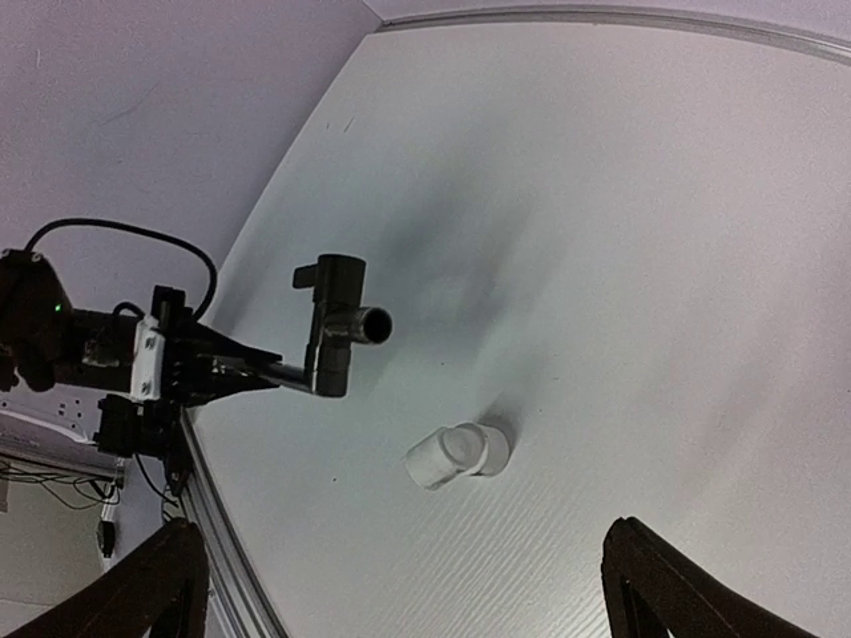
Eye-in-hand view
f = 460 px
The breadth of the fitting is about 32 millimeters.
Going straight from the faucet at column 335, row 326 to the fitting at column 456, row 455 covers 112 millimeters.
